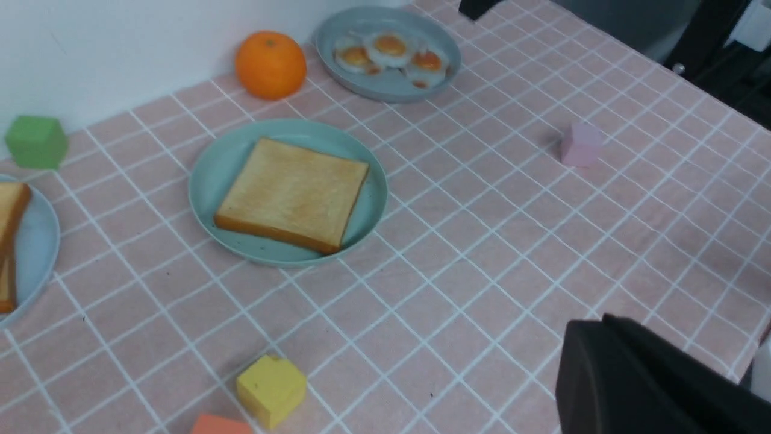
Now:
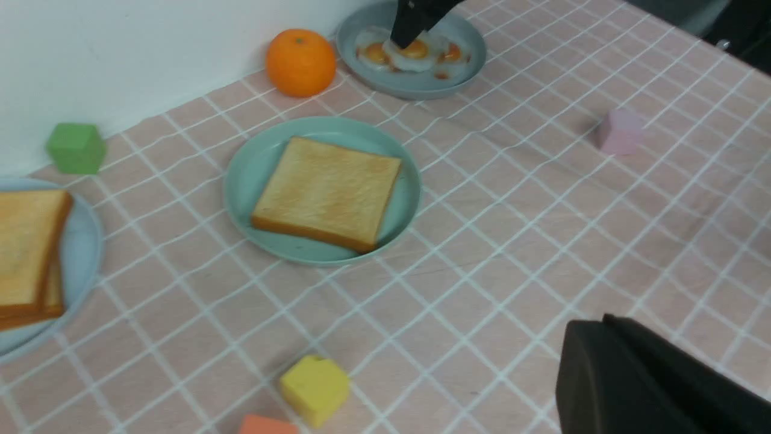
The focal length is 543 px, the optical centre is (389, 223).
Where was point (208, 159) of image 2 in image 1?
[173, 158]
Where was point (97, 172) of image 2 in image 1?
[58, 167]
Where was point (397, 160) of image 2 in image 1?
[365, 165]
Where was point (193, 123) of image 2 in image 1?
[160, 121]
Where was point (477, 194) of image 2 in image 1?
[443, 201]
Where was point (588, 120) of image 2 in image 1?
[552, 133]
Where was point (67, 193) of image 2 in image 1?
[26, 186]
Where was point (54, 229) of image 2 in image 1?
[10, 223]
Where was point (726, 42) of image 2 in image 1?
[681, 66]
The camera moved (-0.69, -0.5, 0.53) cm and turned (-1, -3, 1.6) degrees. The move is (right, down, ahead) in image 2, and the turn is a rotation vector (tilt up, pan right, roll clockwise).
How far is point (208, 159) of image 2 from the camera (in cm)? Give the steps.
Match in image 1: (173, 158)
Lens distortion: small
Without the rotation = (173, 158) rotated by (1, 3, -1.6) degrees = (203, 155)
Shift in x = 203 - 208 = -5 px, too small to triangulate
Estimated depth ≈ 58.3 cm
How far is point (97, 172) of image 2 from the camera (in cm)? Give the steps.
Match in image 1: (58, 167)
Lens distortion: small
Without the rotation = (58, 167) rotated by (1, 3, -1.6) degrees = (94, 168)
Shift in y = 168 - 172 = -4 px, too small to triangulate
Estimated depth ≈ 55.7 cm
